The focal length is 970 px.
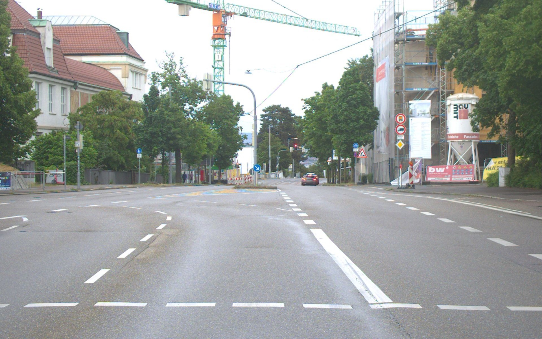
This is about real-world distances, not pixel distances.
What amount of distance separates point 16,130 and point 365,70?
29248mm

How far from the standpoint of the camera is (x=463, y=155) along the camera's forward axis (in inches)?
3007

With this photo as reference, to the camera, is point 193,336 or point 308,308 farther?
point 308,308

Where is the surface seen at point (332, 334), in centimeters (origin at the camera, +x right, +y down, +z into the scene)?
(55, 145, 840)

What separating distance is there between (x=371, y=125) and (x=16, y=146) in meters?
28.3

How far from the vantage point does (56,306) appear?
9805 mm

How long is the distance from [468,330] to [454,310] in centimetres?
119

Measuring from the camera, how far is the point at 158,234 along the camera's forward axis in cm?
1892

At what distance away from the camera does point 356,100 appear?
251 feet

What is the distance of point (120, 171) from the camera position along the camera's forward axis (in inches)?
3084

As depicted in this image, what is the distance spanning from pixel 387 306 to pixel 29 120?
52.2 m

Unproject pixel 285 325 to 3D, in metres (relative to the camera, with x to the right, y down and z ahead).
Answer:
(0.15, 1.42, 8.73)

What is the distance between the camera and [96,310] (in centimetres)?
948

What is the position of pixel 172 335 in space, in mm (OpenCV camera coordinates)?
(-818, 1428, 8199)

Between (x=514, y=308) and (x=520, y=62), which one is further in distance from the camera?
(x=520, y=62)

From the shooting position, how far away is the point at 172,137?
258 ft

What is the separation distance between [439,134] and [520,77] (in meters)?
33.1

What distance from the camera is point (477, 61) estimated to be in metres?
46.3

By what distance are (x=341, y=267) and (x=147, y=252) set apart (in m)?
3.44

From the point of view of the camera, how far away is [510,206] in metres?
30.8

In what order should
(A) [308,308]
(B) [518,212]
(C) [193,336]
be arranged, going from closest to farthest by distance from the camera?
(C) [193,336], (A) [308,308], (B) [518,212]

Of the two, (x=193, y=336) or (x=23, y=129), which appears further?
(x=23, y=129)

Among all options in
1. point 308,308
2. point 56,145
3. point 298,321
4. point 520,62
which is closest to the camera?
point 298,321
